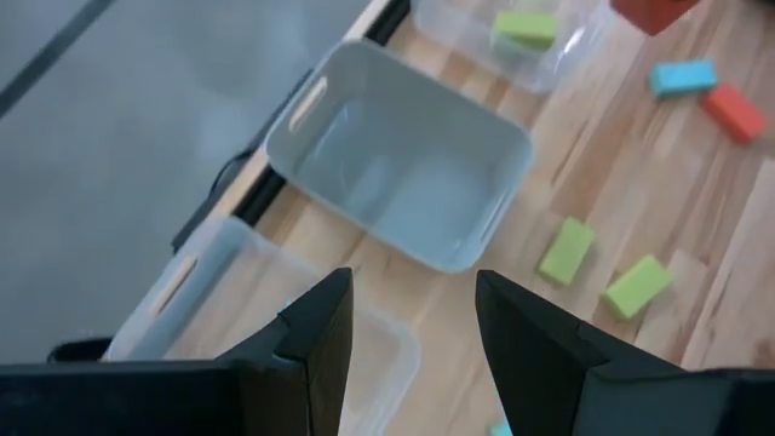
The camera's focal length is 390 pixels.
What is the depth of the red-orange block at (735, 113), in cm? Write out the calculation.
Actual size ≈ 3.5 cm
Endpoints: (722, 126), (748, 101)
Size in the image = √((748 - 722)² + (126 - 101)²) = 36 px
Depth = focal length · actual size / size in the image = 390 · 3.5 / 36 = 37.9 cm
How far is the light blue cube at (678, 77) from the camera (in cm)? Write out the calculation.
Actual size ≈ 6.7 cm
Endpoints: (649, 82), (715, 72)
Size in the image = √((715 - 649)² + (82 - 72)²) = 67 px
Depth = focal length · actual size / size in the image = 390 · 6.7 / 67 = 39.0 cm
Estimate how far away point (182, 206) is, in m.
1.25
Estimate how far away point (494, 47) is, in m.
0.42
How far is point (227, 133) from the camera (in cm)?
130.9
